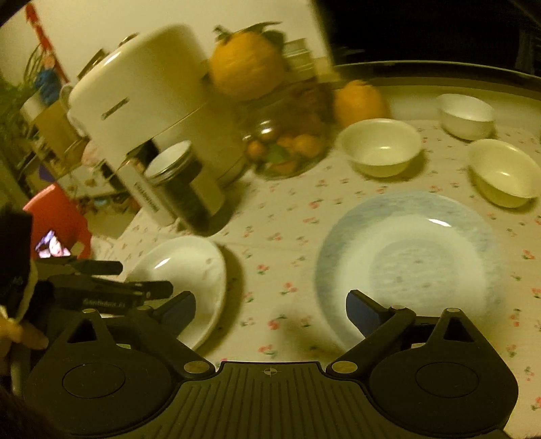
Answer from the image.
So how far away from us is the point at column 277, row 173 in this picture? Close to 360 mm.
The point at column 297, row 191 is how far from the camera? The depth is 333 mm.
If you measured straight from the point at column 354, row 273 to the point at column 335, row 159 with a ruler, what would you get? They're about 197 mm apart.
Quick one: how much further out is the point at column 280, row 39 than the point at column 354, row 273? Just about 46 mm.
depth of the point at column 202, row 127 The camera is 327 mm from the point at column 202, row 127.
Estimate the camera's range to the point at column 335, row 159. Estimated at 355 mm.
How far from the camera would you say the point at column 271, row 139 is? That's 348 mm.
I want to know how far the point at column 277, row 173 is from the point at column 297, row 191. Somewhere around 49 mm.
